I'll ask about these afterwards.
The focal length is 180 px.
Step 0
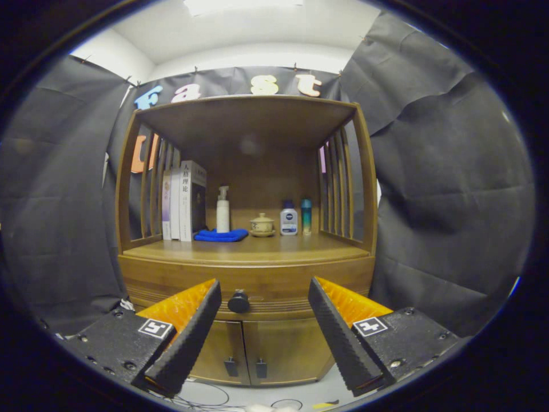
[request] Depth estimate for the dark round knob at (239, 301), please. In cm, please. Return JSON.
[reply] {"estimate_cm": 25.2}
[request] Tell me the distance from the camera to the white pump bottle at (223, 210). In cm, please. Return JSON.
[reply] {"estimate_cm": 60.5}
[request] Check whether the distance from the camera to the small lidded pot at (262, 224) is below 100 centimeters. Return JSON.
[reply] {"estimate": true}
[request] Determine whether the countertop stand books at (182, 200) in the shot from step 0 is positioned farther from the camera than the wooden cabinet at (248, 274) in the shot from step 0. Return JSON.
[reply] {"estimate": true}
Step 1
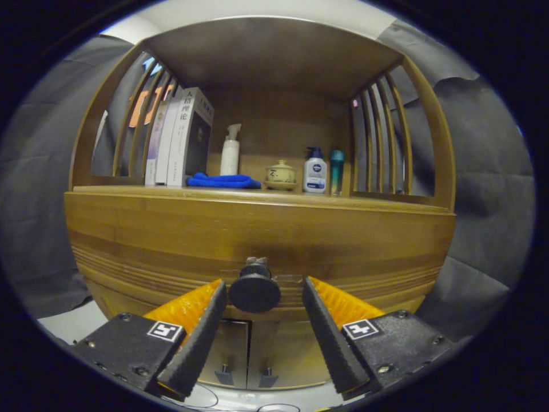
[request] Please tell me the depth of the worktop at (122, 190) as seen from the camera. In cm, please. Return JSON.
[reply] {"estimate_cm": 14.2}
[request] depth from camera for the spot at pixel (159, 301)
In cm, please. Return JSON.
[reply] {"estimate_cm": 13.6}
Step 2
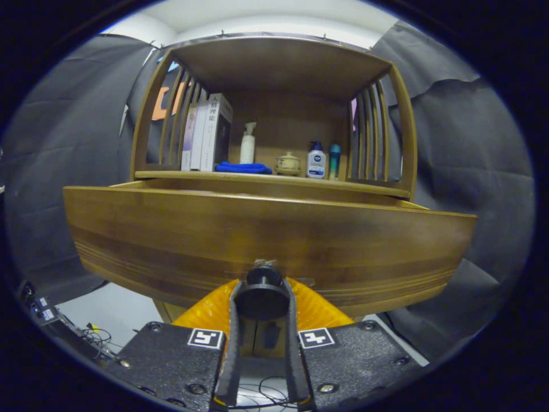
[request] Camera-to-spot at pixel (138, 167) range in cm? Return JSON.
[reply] {"estimate_cm": 28.0}
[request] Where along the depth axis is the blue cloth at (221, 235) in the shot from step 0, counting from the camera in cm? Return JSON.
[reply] {"estimate_cm": 50.0}
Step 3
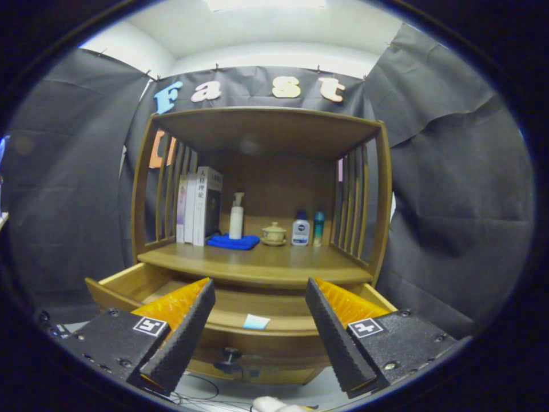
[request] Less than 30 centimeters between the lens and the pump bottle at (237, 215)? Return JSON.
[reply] {"estimate": false}
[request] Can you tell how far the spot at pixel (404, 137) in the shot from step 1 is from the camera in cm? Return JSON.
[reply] {"estimate_cm": 25.8}
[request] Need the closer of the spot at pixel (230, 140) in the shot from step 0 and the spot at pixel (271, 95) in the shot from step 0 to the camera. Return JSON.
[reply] {"estimate": "spot at pixel (271, 95) in the shot from step 0"}
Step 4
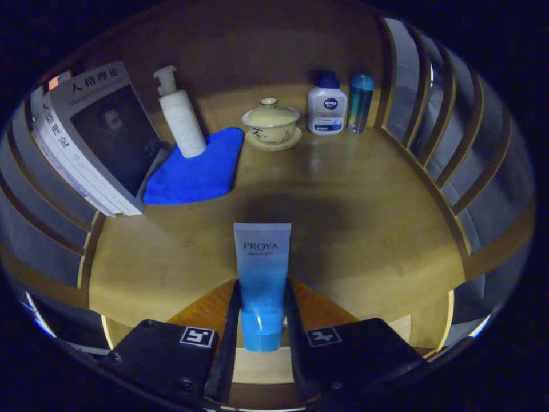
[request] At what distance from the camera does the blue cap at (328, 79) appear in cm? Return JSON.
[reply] {"estimate_cm": 19.6}
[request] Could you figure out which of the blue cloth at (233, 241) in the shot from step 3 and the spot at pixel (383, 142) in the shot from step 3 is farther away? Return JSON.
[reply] {"estimate": "blue cloth at (233, 241) in the shot from step 3"}
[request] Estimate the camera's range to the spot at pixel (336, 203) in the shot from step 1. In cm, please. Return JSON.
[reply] {"estimate_cm": 15.6}
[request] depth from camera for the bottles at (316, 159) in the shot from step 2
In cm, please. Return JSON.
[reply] {"estimate_cm": 57.4}
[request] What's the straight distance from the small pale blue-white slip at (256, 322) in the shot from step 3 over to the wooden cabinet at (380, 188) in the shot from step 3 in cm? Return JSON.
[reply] {"estimate_cm": 40.9}
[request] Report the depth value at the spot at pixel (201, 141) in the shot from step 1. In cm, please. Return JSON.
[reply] {"estimate_cm": 40.3}
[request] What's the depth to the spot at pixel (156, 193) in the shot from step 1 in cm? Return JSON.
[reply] {"estimate_cm": 14.3}
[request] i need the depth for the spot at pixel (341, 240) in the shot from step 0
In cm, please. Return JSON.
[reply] {"estimate_cm": 47.1}
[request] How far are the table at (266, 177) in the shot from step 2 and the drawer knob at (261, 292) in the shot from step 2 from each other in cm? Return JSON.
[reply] {"estimate_cm": 21.8}
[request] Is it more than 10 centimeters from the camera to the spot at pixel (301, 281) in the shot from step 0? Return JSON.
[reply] {"estimate": true}
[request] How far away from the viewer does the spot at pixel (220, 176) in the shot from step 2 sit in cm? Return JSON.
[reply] {"estimate_cm": 27.9}
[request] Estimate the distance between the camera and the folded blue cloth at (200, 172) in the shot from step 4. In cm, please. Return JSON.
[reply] {"estimate_cm": 22.2}
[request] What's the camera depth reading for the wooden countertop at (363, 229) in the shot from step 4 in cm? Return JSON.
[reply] {"estimate_cm": 17.7}
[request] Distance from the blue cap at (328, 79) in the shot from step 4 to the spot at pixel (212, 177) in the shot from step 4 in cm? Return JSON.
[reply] {"estimate_cm": 23.0}
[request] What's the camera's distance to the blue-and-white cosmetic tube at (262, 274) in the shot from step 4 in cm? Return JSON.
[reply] {"estimate_cm": 11.7}
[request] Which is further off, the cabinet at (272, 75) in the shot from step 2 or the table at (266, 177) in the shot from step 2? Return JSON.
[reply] {"estimate": "cabinet"}
